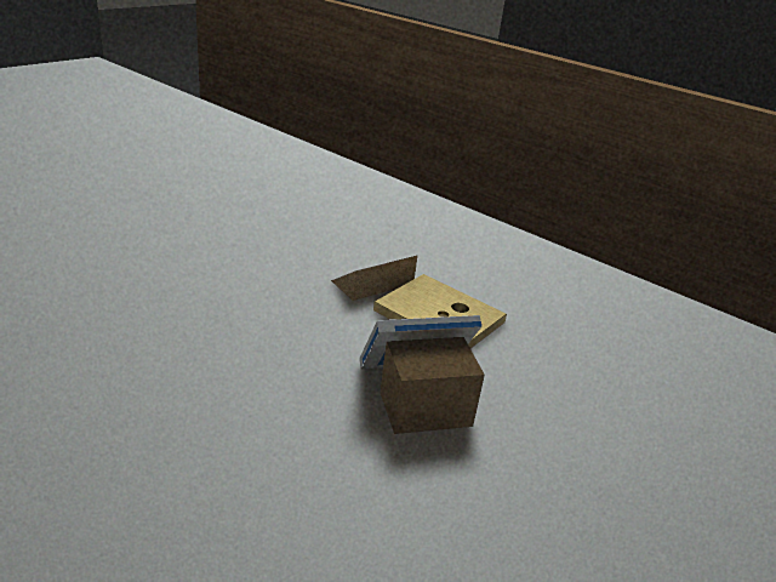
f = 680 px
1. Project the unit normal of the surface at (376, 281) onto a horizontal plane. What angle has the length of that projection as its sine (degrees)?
90°
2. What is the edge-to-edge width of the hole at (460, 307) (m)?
0.018 meters
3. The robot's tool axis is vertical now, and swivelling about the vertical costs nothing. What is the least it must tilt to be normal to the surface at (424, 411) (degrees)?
90°
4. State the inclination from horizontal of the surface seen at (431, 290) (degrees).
0°
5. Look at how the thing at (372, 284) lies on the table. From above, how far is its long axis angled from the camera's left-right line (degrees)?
35°
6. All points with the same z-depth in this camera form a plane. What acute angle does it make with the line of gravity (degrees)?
31°
